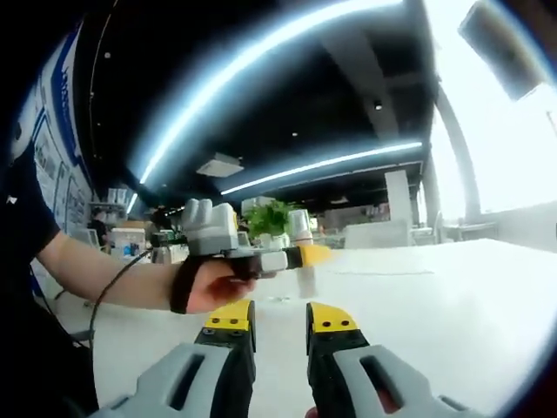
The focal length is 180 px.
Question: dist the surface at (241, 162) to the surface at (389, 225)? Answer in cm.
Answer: Going straight from the surface at (241, 162) to the surface at (389, 225) covers 358.2 cm.

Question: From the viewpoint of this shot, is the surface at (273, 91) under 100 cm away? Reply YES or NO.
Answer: NO

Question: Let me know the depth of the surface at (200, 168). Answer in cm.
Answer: The surface at (200, 168) is at a depth of 394.9 cm.

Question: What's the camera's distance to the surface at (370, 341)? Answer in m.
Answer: In this image, the depth of the surface at (370, 341) is roughly 0.152 m.

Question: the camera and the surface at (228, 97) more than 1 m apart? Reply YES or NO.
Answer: YES

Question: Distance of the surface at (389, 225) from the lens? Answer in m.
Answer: In camera coordinates, the surface at (389, 225) has a depth of 1.077 m.

